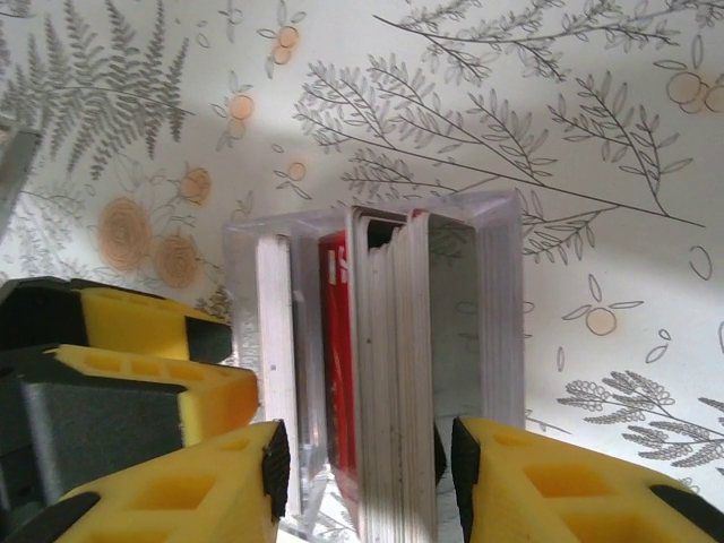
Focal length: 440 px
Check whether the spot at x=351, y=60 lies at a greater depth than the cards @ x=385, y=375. Yep
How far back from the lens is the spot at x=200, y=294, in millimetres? 217 mm
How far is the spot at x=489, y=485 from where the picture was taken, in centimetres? 6.9 cm
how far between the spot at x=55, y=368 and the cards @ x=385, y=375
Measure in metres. 0.087 m
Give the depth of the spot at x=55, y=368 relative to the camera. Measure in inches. 4.5 in
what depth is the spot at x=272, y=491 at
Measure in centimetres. 8.0 cm
